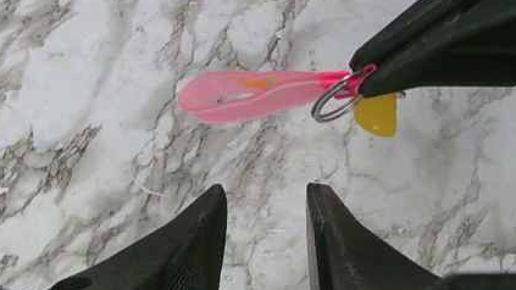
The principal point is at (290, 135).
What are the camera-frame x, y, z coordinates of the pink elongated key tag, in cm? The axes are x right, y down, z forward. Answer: (-3.3, -1.8, 22.9)
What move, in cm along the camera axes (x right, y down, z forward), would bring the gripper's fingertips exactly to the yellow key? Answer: (4.7, -2.9, 7.9)
